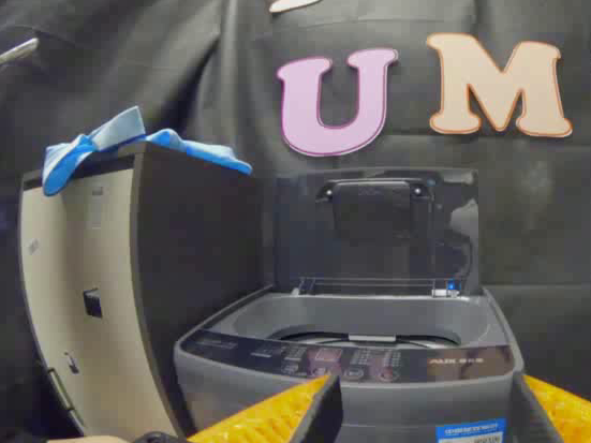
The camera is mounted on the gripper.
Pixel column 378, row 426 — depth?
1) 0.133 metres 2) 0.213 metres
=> 2)
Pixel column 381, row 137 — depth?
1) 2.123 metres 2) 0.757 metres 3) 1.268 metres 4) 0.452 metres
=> 2)
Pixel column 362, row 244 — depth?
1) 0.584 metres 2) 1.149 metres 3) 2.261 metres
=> 1)
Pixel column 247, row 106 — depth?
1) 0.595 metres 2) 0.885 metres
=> 2)
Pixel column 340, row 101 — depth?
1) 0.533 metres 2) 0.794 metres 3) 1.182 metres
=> 2)
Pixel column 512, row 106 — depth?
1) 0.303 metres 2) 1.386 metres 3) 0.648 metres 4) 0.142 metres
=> 3)
